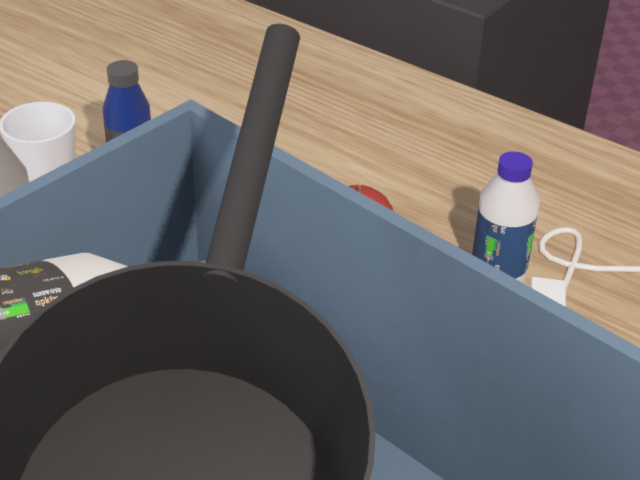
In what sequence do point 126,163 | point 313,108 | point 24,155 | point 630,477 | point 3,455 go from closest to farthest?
point 3,455, point 630,477, point 126,163, point 24,155, point 313,108

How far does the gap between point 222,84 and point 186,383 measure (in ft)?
2.287

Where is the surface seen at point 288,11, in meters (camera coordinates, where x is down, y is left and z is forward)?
(-0.405, 0.056, 2.023)

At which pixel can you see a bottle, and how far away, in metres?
(508, 216), 1.016 metres

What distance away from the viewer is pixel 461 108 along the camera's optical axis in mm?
1321

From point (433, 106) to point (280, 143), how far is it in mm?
193

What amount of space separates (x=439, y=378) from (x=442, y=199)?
0.376 metres

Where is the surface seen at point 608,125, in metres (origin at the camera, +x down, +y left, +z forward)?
(-0.263, -0.664, 2.623)

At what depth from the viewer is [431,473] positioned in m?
0.899

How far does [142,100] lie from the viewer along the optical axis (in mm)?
1108

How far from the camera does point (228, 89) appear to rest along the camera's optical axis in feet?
4.400

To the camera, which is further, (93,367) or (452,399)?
(452,399)

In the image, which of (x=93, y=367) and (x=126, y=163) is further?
(x=126, y=163)

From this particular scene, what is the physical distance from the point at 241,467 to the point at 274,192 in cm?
25.9

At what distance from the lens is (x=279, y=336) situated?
65.6 cm

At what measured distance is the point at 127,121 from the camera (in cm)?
110.4

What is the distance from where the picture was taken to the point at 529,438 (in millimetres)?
799

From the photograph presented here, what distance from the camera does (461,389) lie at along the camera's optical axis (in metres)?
0.827
